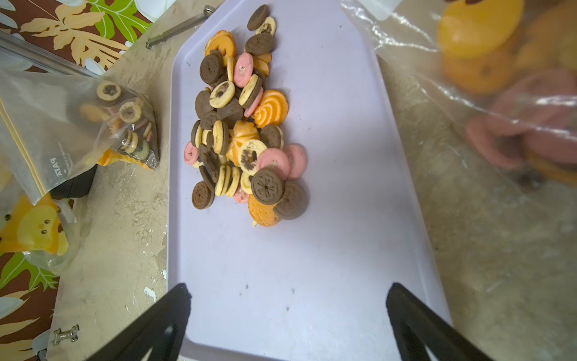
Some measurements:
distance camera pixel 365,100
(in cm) Somewhere near 15.4 centimetres.
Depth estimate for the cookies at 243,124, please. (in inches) Close to 7.7 inches.
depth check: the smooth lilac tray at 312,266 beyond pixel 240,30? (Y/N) N
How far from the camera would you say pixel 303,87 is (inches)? Around 7.4 inches.
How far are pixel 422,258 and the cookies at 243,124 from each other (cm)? It's about 17.2 centimetres.
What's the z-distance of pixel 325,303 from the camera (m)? I'd say 0.149 metres.
